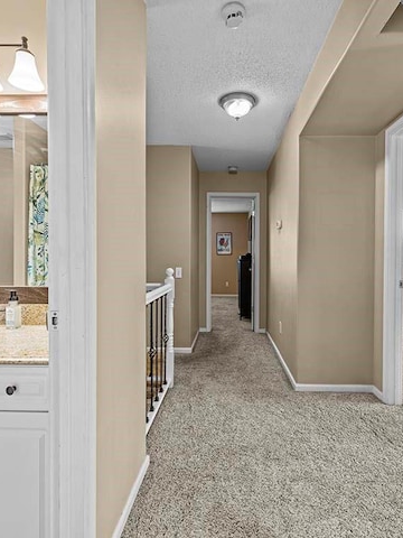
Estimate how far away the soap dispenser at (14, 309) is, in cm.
176.6
